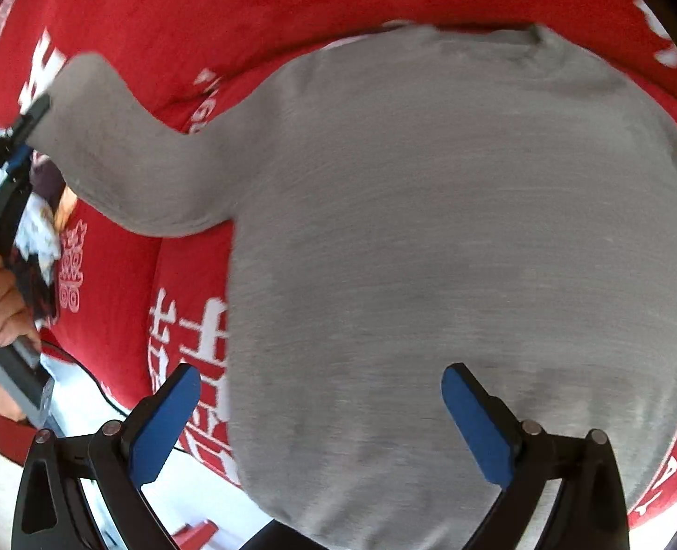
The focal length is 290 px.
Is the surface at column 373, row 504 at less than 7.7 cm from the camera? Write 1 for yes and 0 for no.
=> 0
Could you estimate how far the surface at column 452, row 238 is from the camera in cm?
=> The camera is 15.3 cm from the surface at column 452, row 238.
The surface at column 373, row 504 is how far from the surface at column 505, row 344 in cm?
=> They're about 13.2 cm apart.
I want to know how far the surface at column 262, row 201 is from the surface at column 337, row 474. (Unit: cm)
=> I get 19.5 cm.
